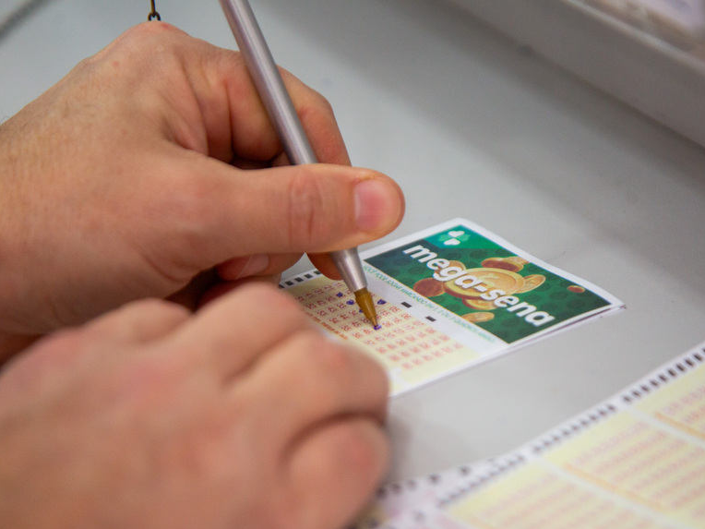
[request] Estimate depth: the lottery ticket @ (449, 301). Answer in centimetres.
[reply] 35.6
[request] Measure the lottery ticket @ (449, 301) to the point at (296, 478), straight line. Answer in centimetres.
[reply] 10.2
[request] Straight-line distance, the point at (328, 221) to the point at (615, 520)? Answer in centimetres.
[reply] 11.0
